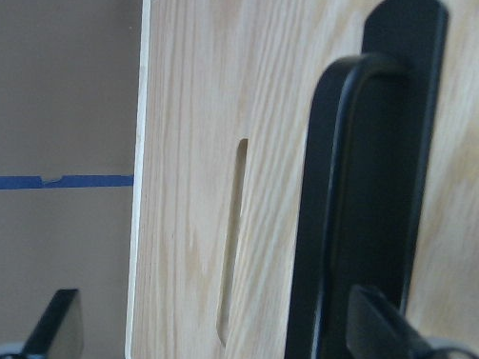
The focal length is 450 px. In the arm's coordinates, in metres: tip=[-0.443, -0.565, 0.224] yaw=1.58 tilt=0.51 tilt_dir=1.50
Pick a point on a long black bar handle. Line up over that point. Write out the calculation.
Long black bar handle: pixel (313, 242)
Going straight down, the gripper lands at: (62, 183)
Gap right in the image ≈ 0.027 m
Gap up in the image ≈ 0.023 m (as if seen from straight overhead; perspective puts the point's pixel below the landing spot)
Image right, in the arm's axes = (cos(yaw), sin(yaw)) = (cos(1.58), sin(1.58)) = (-0.009, 1.000)
Image up, in the arm's axes = (-sin(yaw), cos(yaw)) = (-1.000, -0.009)
Move = gap right * image right + gap up * image up = 0.027 * (-0.009, 1.000) + 0.023 * (-1.000, -0.009) = (-0.023, 0.027) m
Goal = tip + move = (-0.443, -0.565) + (-0.023, 0.027) = (-0.466, -0.538) m
Distance to move = sqrt((-0.023)^2 + 0.027^2) = 0.035 m
Lined up before moving (within 0.02 m)? 0.035 >= 0.02, so no
